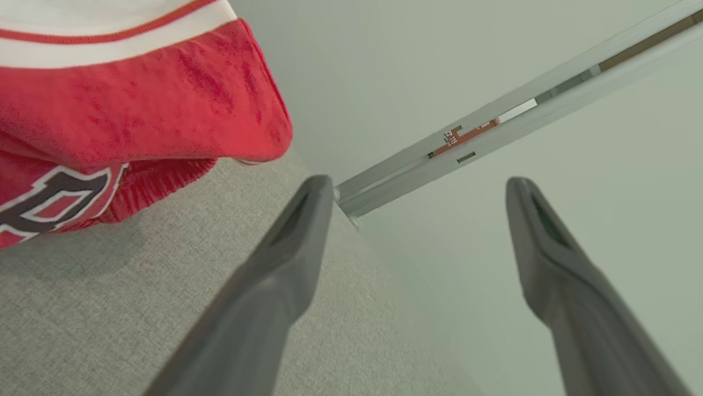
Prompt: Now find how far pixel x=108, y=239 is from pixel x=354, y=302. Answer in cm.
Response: 24.2cm

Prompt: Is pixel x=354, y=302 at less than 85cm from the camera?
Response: Yes

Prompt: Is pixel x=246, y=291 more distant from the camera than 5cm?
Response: Yes

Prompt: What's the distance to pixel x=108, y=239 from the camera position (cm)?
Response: 24.2cm

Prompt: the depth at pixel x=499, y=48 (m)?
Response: 0.665m

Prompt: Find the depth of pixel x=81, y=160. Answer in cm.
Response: 15.2cm

